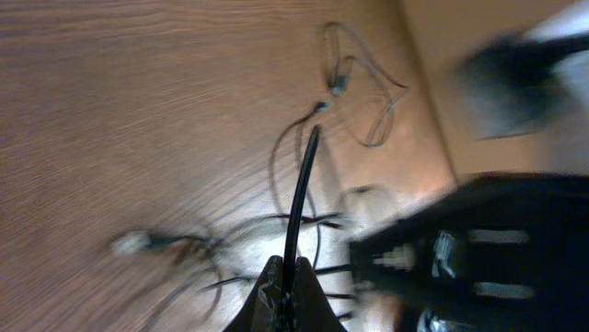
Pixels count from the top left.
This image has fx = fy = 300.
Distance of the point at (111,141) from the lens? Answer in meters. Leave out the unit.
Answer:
0.202
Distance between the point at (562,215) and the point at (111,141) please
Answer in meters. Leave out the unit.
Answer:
0.246
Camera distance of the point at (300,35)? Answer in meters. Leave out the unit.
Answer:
0.405
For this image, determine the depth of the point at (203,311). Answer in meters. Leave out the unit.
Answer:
0.229
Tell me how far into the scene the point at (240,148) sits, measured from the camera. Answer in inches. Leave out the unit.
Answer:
11.3
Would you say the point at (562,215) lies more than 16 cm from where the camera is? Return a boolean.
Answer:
false
